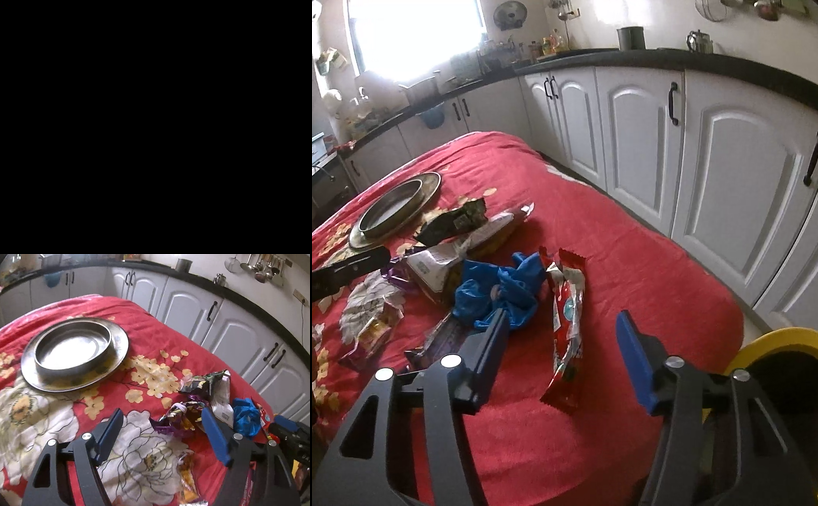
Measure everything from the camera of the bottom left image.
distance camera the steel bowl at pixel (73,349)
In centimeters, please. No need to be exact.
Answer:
19 centimeters
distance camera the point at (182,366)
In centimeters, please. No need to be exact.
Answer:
22 centimeters
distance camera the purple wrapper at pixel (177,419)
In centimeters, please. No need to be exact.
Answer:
14 centimeters
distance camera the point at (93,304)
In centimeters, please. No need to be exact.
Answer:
30 centimeters
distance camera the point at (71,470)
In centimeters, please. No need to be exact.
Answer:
8 centimeters
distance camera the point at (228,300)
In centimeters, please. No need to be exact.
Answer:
52 centimeters
